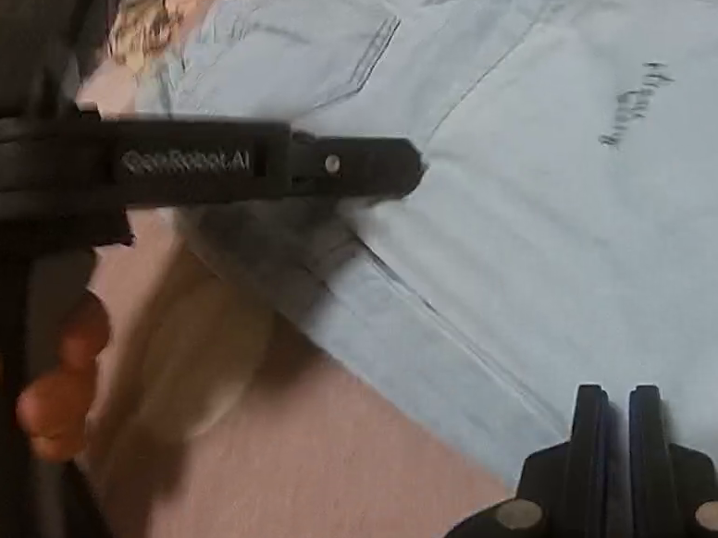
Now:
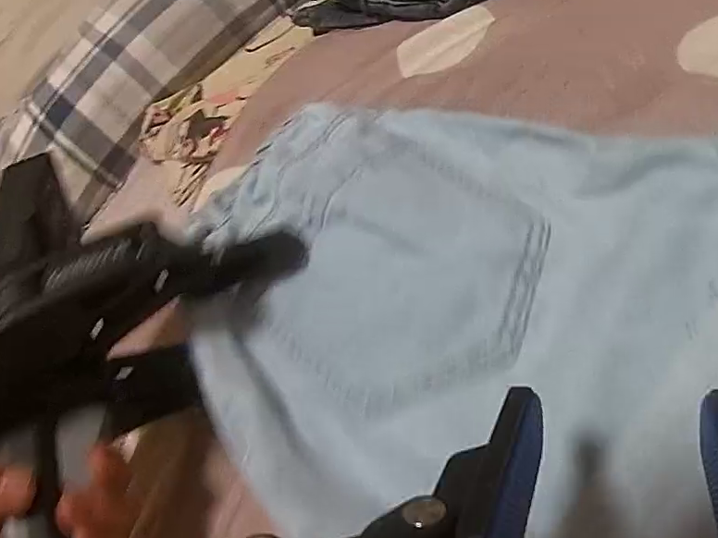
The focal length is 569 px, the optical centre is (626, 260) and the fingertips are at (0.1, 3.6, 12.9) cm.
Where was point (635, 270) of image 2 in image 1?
[448, 34]
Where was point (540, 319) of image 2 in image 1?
[379, 67]
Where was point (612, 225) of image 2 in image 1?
[443, 16]
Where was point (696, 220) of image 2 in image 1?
[497, 5]
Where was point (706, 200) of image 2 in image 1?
out of view
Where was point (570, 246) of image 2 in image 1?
[411, 31]
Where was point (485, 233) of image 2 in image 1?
[353, 26]
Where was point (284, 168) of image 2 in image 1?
[226, 8]
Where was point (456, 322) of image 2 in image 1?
[322, 77]
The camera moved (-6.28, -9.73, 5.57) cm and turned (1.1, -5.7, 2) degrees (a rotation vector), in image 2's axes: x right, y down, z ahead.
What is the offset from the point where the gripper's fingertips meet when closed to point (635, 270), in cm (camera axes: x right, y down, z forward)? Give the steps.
Same point in image 1: (448, 34)
Lens distortion: too large to triangulate
Depth: about 18.4 cm
Right of the camera = (x - centre x) * depth / focal length = (635 - 626) * 18.4 / 569 = 0.3 cm
Down from the camera = (y - centre y) * depth / focal length = (270 - 260) * 18.4 / 569 = 0.3 cm
Offset = (right, down, depth) - fingertips = (0.3, 0.3, 18.4) - (0.1, 3.6, 12.9) = (0.2, -3.3, 5.5) cm
If I closed now, would that point be between the fingertips? no
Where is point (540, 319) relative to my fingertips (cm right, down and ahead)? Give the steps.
Same point in image 1: (379, 67)
Lens distortion: too large to triangulate
Depth: about 18.2 cm
Right of the camera = (x - centre x) * depth / focal length = (540 - 626) * 18.2 / 569 = -2.8 cm
Down from the camera = (y - centre y) * depth / focal length = (319 - 260) * 18.2 / 569 = 1.9 cm
Offset = (right, down, depth) - fingertips = (-2.8, 1.9, 18.2) - (0.1, 3.6, 12.9) = (-2.9, -1.7, 5.3) cm
If I closed now, would that point be between the fingertips? no
